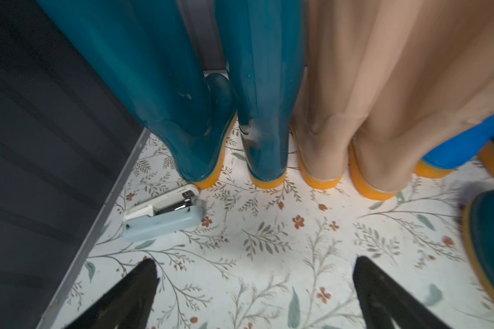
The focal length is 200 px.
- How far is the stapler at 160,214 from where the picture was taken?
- approx. 26.6 centimetres
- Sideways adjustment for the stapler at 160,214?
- left: 12.2 centimetres
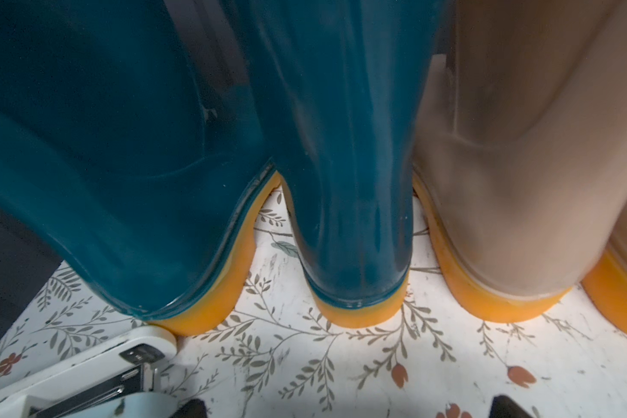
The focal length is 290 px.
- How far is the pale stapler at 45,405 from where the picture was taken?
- approx. 13.5 centimetres
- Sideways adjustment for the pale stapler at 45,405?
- left: 14.1 centimetres
